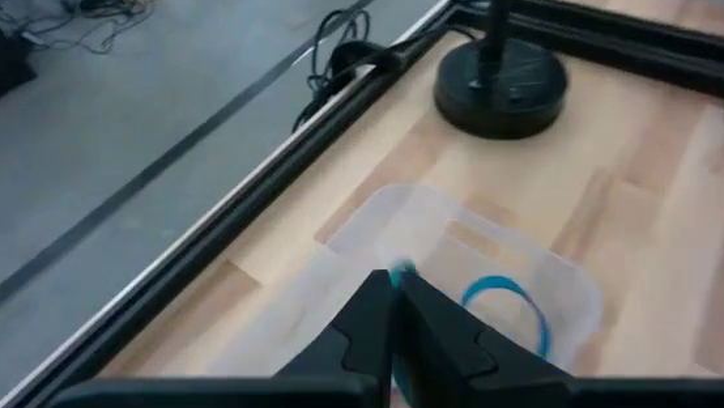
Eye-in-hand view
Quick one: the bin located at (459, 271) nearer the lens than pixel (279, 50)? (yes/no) Yes
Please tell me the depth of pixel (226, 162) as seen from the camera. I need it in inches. Around 65.0 in.
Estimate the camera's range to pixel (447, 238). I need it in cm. That's 33.4 cm.
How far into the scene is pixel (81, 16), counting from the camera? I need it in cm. Roughly 247.9 cm.
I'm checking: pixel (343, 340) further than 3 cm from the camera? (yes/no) Yes
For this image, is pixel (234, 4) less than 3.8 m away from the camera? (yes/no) Yes
